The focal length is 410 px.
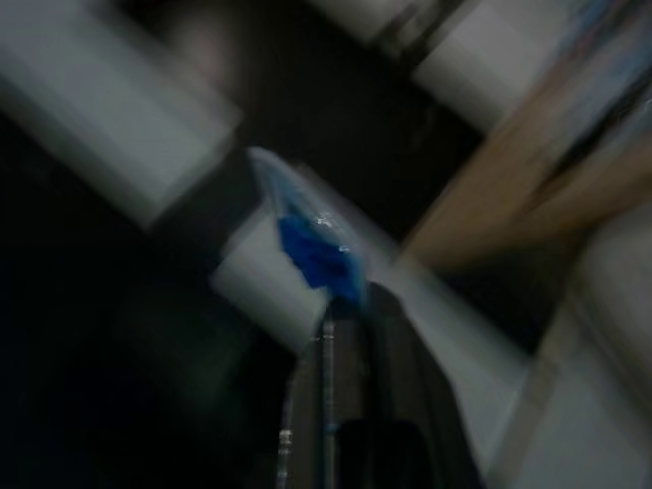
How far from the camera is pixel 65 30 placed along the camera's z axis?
90.8 cm

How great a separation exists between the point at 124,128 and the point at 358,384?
37.65 inches

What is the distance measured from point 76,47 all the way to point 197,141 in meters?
0.341

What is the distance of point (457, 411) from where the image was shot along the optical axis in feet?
0.234

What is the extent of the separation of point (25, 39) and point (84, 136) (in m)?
0.255

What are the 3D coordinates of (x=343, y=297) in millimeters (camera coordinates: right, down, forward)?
(4, 13, 91)

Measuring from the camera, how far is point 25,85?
87.5cm

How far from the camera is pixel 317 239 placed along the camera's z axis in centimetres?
10.7

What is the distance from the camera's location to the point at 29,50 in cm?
89.2

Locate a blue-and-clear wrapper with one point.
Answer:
[311,251]

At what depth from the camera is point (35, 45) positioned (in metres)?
0.890

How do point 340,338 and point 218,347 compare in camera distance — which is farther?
point 218,347

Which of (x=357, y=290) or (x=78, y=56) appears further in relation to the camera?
(x=78, y=56)

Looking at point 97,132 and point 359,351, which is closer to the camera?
point 359,351

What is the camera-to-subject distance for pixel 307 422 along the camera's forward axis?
0.068m

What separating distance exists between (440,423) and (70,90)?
105.3 cm

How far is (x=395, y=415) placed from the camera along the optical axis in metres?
0.067

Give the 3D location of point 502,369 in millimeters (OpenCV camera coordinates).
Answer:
(347, 255, 814)
